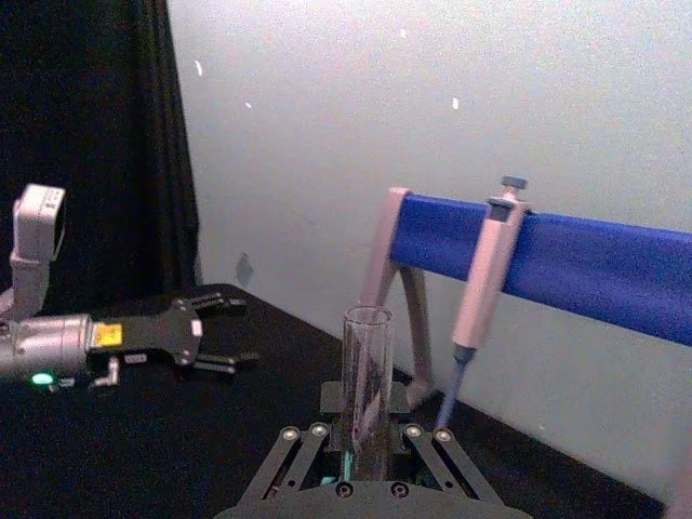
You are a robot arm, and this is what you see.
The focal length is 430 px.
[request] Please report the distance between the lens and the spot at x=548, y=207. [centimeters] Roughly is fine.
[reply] 43 cm
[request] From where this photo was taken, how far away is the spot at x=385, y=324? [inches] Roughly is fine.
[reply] 5 in
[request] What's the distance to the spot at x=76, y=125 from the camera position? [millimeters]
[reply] 869 mm
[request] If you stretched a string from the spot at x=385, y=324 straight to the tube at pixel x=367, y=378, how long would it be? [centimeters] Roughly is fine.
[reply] 2 cm
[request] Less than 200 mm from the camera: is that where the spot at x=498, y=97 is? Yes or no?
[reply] No
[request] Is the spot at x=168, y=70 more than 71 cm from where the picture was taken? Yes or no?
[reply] Yes
